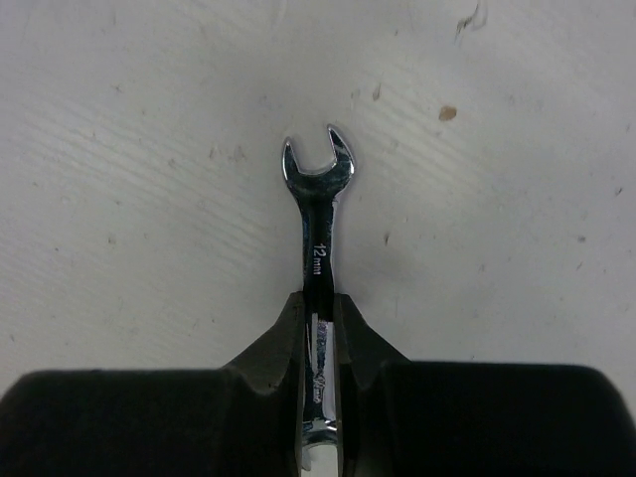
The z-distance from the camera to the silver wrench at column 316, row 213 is 13.2 cm.
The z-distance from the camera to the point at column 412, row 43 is 11.8 cm.
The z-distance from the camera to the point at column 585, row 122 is 12.8 cm.
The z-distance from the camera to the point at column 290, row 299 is 13.4 cm.
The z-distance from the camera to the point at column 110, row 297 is 14.6 cm.
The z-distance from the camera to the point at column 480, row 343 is 15.8 cm.
